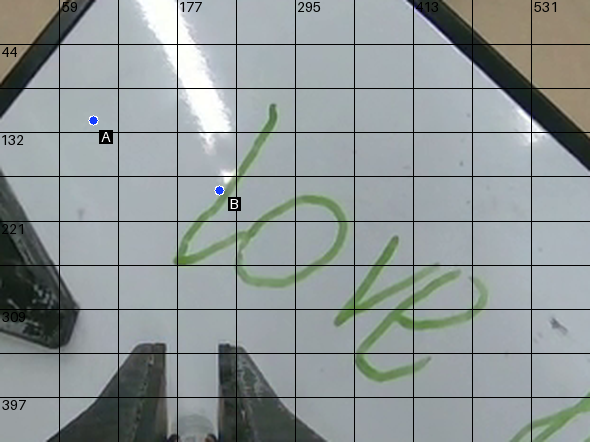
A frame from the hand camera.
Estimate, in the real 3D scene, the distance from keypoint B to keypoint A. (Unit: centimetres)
4.2
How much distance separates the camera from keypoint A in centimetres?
21.3
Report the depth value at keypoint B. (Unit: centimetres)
21.4
